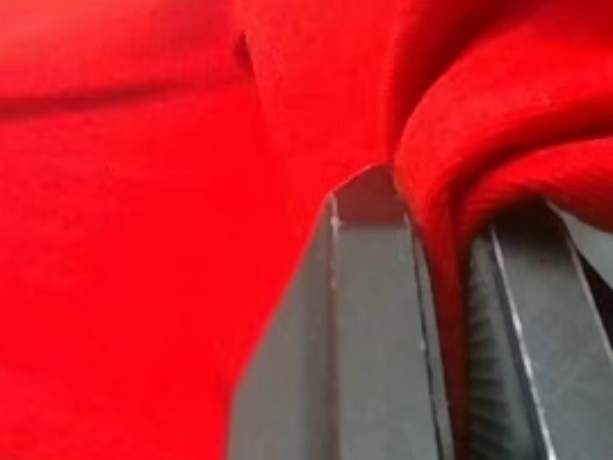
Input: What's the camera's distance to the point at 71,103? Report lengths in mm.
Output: Estimated at 220 mm.
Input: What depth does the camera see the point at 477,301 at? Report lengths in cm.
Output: Close to 7.3 cm.
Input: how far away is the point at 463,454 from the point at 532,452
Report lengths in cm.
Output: They're about 1.5 cm apart.
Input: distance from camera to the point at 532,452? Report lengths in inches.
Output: Its depth is about 2.5 in.
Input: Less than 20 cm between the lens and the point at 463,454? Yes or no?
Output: Yes
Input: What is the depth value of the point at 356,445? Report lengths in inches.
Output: It's about 2.5 in away.
